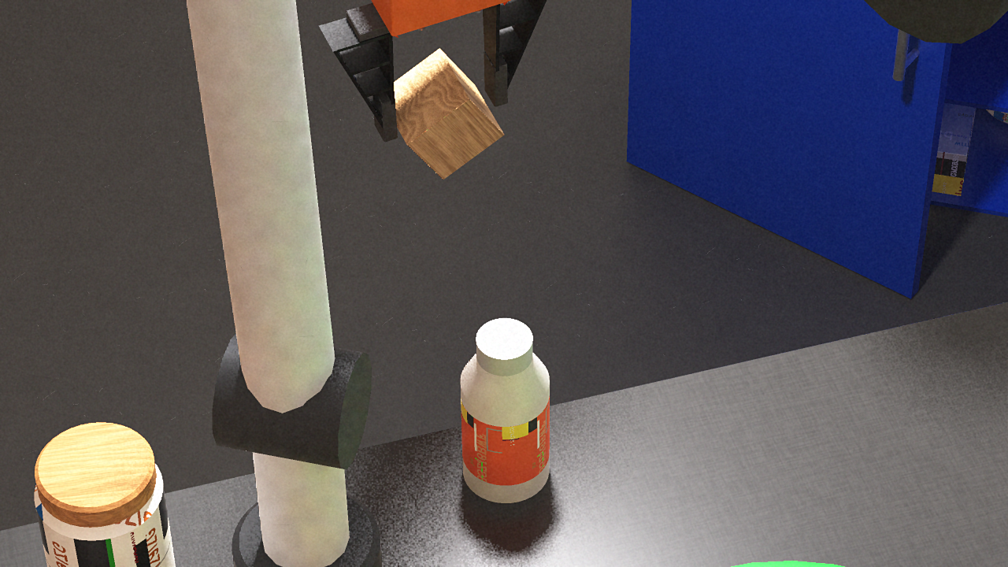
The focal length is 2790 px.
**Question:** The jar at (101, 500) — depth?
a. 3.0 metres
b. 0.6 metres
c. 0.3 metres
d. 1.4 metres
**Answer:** d

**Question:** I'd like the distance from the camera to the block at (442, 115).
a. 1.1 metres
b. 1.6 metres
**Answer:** b

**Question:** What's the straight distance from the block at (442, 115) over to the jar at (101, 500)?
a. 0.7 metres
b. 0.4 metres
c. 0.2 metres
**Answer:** b

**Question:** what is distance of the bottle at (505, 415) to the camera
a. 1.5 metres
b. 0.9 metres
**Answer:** a

